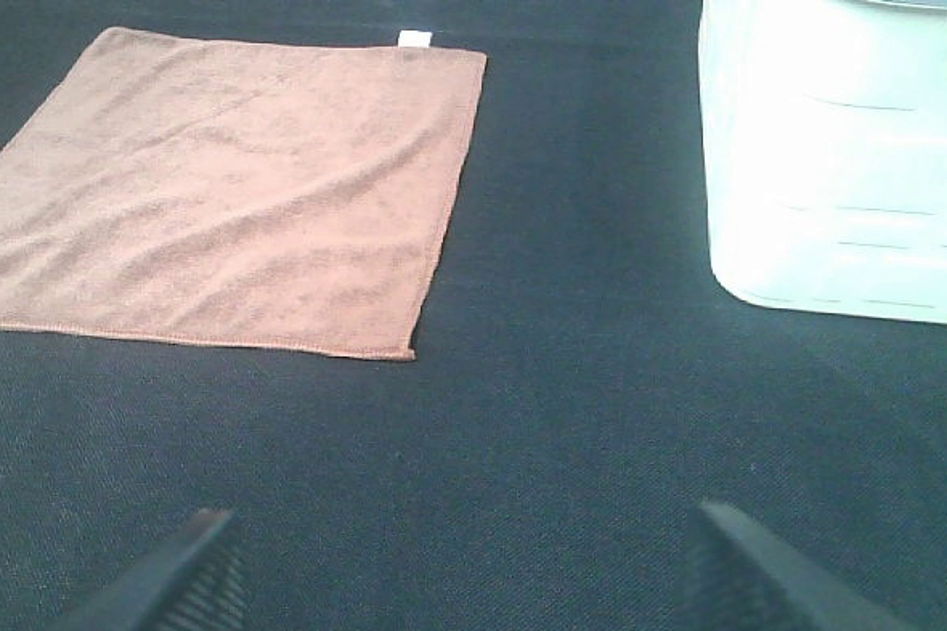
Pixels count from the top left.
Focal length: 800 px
[request] How far is the bin at (825, 161) beyond where the jaws currently end, along the gripper axis (centimeters)? Return JSON.
[reply] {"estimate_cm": 28.5}
[request] From the wrist camera, does the bin at (825, 161) show up left or right of the gripper? Return JSON.
[reply] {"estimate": "right"}
[request] Which way in the onboard image, up or down, gets the tool pointing at the bin at (825, 161)? Return JSON.
[reply] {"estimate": "up"}
